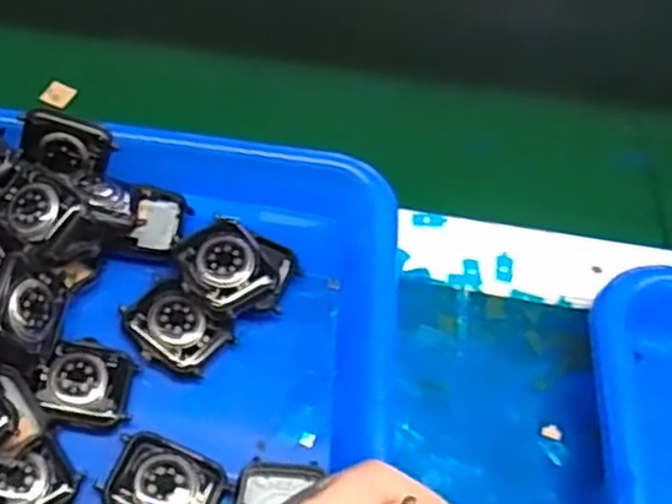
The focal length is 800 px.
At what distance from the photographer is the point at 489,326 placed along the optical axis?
0.393 m

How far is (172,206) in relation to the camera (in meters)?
0.384

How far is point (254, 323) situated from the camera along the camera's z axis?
359 millimetres

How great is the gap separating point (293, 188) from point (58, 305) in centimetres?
12.4

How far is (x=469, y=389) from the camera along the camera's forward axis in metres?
0.372

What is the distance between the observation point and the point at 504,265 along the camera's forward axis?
41.0cm

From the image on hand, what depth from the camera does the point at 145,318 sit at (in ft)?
1.120

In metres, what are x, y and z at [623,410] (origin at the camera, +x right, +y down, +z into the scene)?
(0.104, 0.061, 0.346)

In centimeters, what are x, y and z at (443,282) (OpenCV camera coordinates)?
(4.5, 1.5, 39.9)

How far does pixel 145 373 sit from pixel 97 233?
6.5 cm

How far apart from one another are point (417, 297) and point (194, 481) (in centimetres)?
13.9

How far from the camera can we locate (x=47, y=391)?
31.7cm

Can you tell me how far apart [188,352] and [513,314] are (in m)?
0.152

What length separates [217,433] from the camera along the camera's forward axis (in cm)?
32.8

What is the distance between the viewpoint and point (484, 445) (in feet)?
1.177

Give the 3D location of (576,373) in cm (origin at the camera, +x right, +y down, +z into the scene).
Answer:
(9.7, 5.3, 38.3)
